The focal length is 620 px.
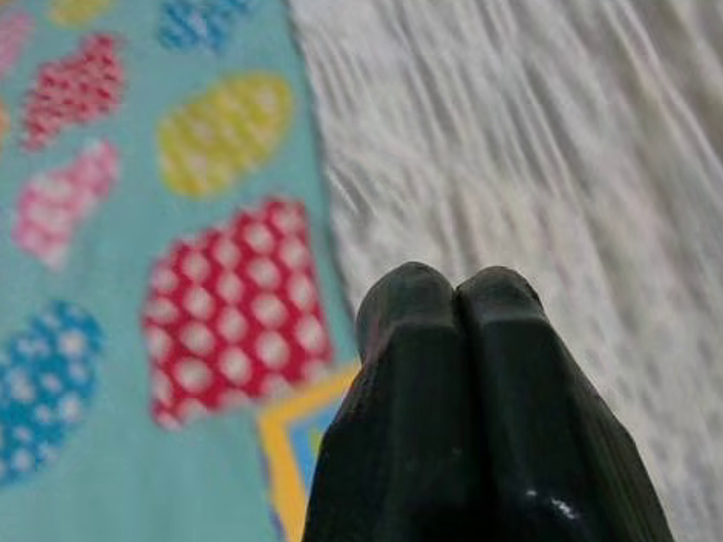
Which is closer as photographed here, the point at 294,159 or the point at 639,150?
the point at 639,150

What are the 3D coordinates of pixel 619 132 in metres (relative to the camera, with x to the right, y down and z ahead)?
(0.156, -0.084, 0.363)

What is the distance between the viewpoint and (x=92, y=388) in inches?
17.64

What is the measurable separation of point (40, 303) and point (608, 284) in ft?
1.445

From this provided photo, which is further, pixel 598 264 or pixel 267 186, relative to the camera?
pixel 267 186

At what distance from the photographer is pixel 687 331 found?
29.4 cm

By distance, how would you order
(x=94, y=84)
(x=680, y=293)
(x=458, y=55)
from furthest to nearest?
1. (x=94, y=84)
2. (x=458, y=55)
3. (x=680, y=293)

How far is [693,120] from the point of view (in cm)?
34.5

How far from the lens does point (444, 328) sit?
0.074m

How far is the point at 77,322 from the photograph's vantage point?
48.9 cm

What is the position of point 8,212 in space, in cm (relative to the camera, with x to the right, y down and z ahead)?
(-33.6, -5.6, 61.2)

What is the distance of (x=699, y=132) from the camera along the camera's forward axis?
1.113 ft

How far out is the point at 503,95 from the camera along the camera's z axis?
41.8 cm

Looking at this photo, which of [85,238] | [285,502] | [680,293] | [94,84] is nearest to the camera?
[680,293]

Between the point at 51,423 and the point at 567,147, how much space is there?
0.398 metres

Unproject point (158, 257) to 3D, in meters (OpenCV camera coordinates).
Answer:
(-0.155, -0.010, 0.485)

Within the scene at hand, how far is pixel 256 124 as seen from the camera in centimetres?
51.5

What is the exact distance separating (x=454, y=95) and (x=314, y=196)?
0.124 m

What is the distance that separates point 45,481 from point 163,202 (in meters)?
0.222

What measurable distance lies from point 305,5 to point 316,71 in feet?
0.313

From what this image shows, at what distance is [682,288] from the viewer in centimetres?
30.5

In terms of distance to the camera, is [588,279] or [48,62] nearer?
[588,279]
